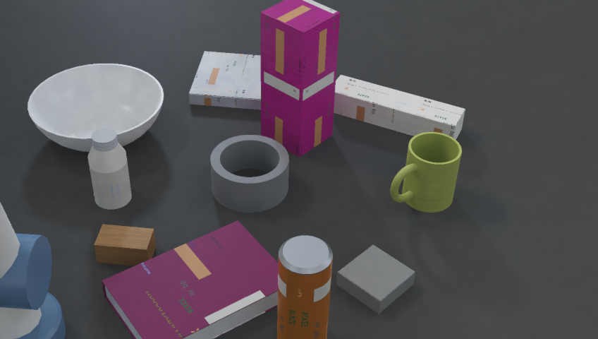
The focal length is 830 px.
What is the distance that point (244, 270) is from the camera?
36.64 inches

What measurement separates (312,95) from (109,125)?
0.985ft

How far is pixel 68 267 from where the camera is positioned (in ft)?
3.159

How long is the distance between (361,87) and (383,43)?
0.201 meters

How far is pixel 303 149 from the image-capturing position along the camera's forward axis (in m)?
1.133

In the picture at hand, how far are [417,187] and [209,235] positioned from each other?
0.267 metres

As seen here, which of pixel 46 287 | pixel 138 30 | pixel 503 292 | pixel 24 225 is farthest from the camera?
pixel 138 30

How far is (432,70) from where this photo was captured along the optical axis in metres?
1.318

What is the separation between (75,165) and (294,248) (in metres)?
0.430

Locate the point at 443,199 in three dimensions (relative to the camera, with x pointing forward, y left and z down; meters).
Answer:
(1.045, -0.182, 0.038)

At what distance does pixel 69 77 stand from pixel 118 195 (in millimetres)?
251

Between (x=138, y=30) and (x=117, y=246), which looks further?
(x=138, y=30)

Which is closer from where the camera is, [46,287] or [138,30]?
[46,287]

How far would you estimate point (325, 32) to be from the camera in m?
1.048

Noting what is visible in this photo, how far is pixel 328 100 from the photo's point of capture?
44.37 inches

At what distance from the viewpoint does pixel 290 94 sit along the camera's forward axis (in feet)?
3.559

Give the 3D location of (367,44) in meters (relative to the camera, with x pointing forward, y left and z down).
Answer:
(1.374, -0.113, -0.207)

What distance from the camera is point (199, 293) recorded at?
902mm

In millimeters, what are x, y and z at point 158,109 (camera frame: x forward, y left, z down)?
(1116, 190, -80)

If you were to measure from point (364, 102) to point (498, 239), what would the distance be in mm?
287

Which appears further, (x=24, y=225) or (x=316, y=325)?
(x=24, y=225)

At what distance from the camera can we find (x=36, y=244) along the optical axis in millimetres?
797

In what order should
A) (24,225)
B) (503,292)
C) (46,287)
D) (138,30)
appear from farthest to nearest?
1. (138,30)
2. (24,225)
3. (503,292)
4. (46,287)
